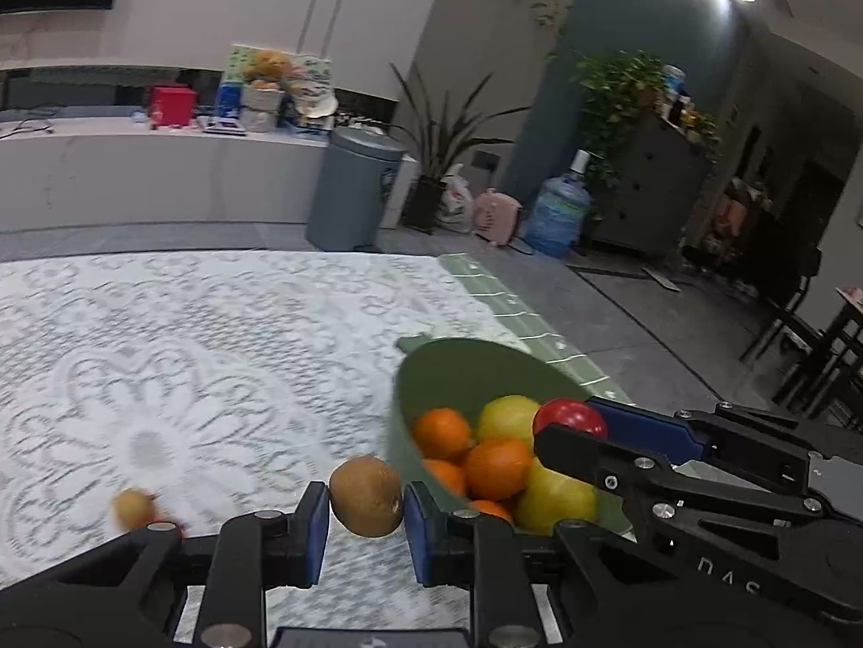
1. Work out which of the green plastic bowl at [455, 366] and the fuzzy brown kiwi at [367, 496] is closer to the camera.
The fuzzy brown kiwi
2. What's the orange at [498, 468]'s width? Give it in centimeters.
About 5 centimeters
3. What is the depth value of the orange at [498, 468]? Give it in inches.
About 12 inches
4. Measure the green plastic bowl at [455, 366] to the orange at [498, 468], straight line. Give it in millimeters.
About 101 millimeters
